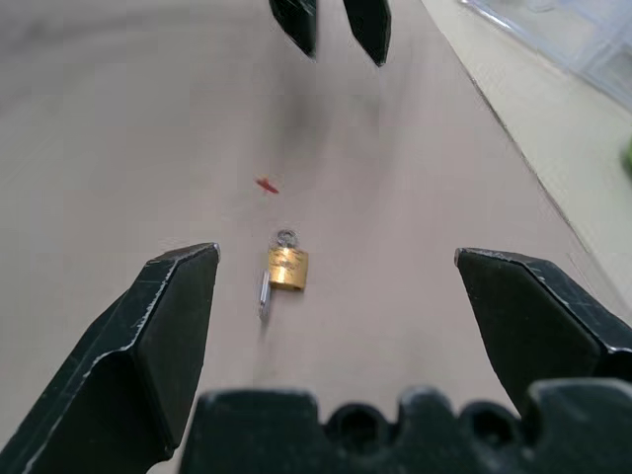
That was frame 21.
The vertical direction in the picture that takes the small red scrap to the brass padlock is down.
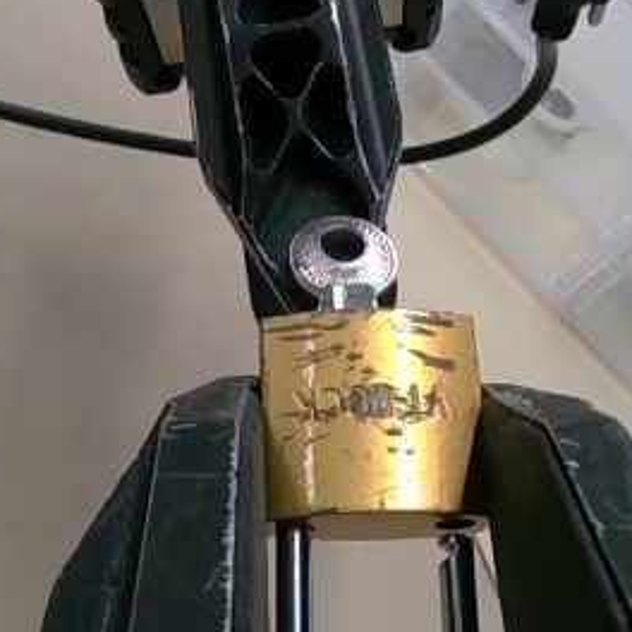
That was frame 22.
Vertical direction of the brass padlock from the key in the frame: down
